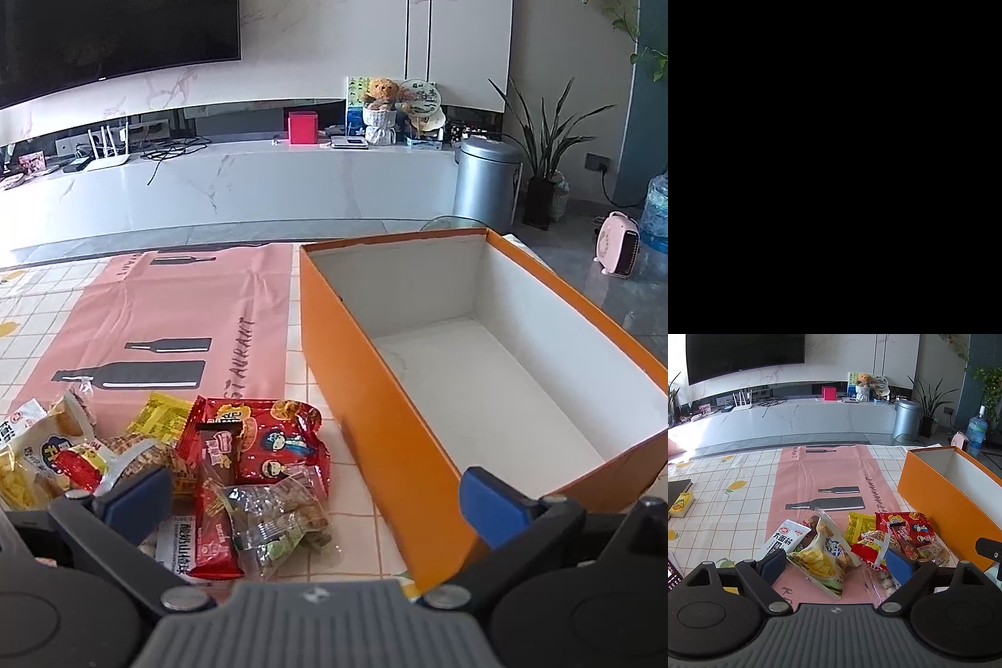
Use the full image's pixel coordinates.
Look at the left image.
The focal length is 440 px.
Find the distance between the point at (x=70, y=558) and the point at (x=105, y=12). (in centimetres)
approx. 209.5 centimetres
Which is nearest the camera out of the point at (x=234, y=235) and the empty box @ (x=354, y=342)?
the empty box @ (x=354, y=342)
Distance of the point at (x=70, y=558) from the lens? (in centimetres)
approx. 6.7 centimetres
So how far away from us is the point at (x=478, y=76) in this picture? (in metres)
approx. 1.737 metres
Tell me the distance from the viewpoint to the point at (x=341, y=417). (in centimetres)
approx. 36.2 centimetres
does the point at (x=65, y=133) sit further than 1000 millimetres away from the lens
yes
